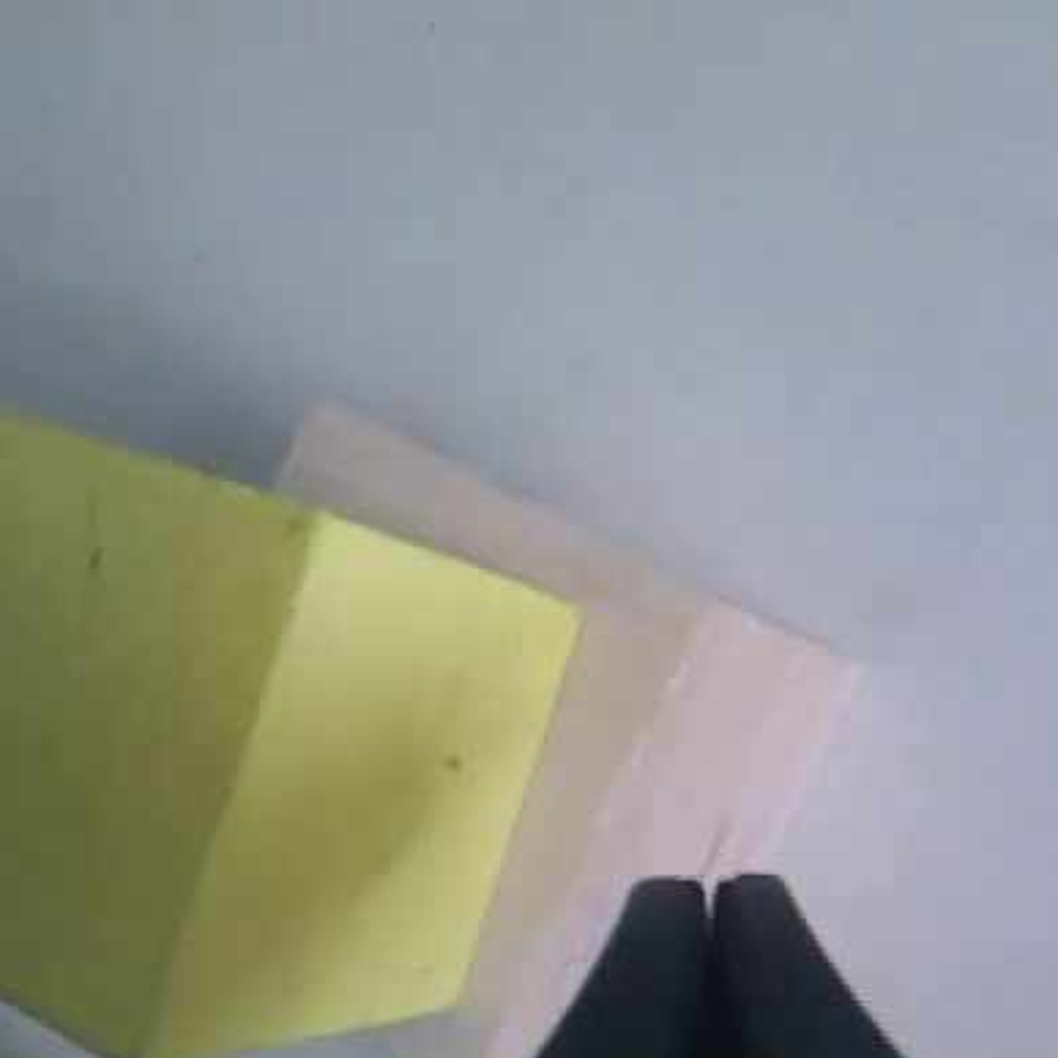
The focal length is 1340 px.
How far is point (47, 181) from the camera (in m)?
0.367
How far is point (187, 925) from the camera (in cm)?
14.0
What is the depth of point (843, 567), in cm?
26.4
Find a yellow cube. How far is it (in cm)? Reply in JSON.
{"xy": [184, 750], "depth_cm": 14.3}
